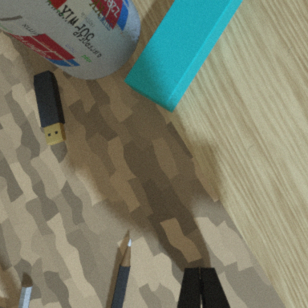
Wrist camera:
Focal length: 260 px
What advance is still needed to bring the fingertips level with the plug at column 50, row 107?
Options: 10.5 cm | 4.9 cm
4.9 cm
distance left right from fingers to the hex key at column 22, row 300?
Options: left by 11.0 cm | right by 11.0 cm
left by 11.0 cm
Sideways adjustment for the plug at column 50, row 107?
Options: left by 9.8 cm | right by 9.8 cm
left by 9.8 cm
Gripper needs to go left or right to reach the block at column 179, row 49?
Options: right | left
left
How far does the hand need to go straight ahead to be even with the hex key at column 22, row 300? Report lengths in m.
0.010 m
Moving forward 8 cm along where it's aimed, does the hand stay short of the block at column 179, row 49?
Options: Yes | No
No
